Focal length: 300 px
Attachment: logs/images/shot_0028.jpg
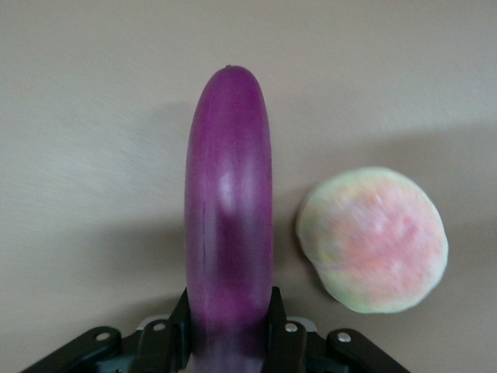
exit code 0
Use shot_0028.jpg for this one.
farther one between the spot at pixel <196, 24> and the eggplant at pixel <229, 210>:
the spot at pixel <196, 24>
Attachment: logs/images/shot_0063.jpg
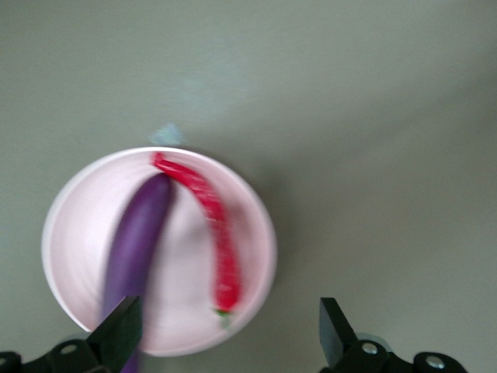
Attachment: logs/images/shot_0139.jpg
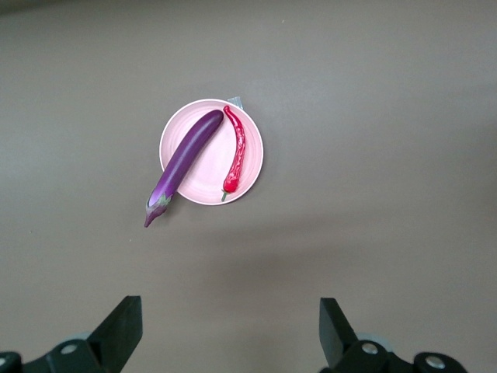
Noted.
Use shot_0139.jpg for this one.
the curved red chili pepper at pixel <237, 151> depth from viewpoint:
56.5 cm
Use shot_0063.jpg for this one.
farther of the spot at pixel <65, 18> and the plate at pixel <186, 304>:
the plate at pixel <186, 304>
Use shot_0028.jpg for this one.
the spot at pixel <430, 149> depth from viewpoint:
21.5 cm
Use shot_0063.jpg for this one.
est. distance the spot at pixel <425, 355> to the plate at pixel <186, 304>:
24.0 cm
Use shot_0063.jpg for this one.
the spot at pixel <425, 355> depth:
9.9 cm
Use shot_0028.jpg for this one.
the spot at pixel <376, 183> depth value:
15.0 cm
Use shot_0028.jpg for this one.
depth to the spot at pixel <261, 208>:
11.1 cm
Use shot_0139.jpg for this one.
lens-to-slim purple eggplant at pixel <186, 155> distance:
54.7 cm
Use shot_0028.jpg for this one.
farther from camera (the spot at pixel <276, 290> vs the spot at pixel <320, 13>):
the spot at pixel <320, 13>
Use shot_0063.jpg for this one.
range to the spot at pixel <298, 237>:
30.0 cm
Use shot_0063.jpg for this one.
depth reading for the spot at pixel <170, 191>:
26.8 cm
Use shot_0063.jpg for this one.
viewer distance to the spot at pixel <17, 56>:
24.3 cm
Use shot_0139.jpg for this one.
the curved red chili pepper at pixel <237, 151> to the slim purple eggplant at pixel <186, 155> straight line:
9.3 cm
